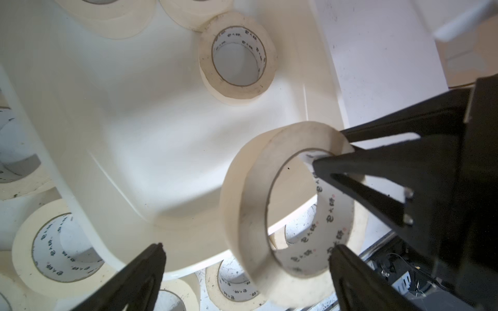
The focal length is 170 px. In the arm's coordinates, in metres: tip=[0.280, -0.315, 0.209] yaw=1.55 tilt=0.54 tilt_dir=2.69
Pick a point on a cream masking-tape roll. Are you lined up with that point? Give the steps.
Cream masking-tape roll: pixel (59, 266)
Where the gripper would land: (219, 190)
Offset right in the picture ≈ -0.203 m
Offset up in the picture ≈ -0.080 m
Picture right, in the arm's axes = (cos(yaw), sin(yaw)) = (cos(1.55), sin(1.55)) = (0.021, 1.000)
Picture up, in the arm's axes = (-sin(yaw), cos(yaw)) = (-1.000, 0.021)
Move = offset right × picture right + offset up × picture up = -0.203 × (0.021, 1.000) + (-0.080) × (-1.000, 0.021) = (0.076, -0.205) m
Target = tip + move = (0.280, -0.315) + (0.076, -0.205) = (0.356, -0.520) m
Distance to move = √(0.076² + (-0.205)²) = 0.219 m
Lined up (within 0.02 m)? 0.219 ≥ 0.02, so no
